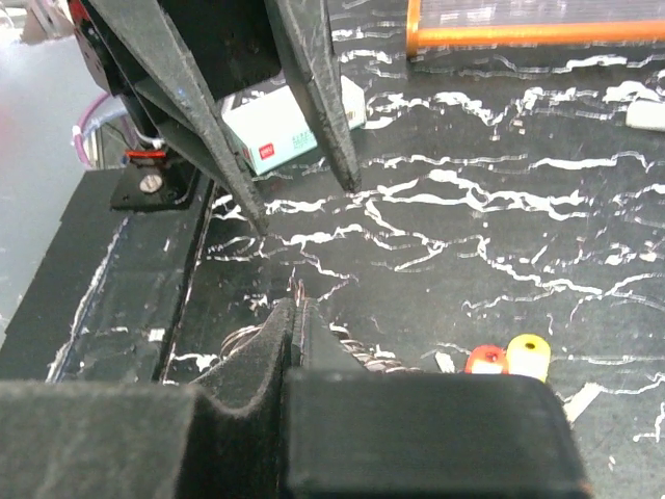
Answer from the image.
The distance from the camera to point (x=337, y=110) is 146 millimeters.
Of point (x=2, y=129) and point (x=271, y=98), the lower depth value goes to point (x=271, y=98).
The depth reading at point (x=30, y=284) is 330 millimeters.
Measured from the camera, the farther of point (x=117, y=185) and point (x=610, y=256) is point (x=117, y=185).
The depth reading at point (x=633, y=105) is 371 millimeters.
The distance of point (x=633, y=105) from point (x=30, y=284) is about 495 millimeters.
